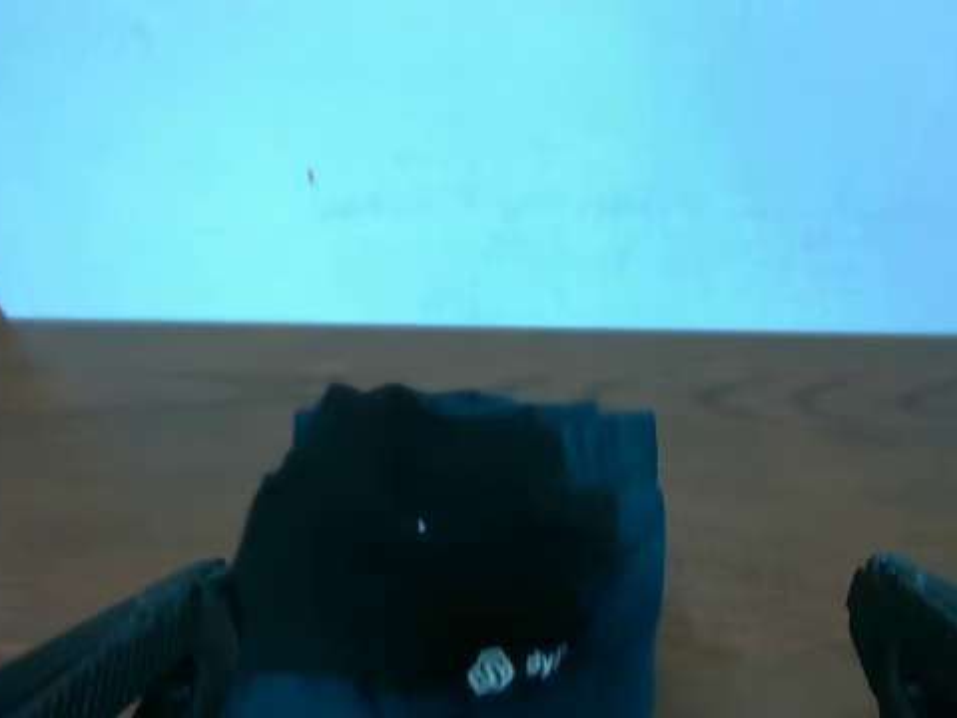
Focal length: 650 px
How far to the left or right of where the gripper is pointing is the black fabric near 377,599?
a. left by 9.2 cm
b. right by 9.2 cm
a

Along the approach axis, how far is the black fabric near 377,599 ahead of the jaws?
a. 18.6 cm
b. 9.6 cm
a

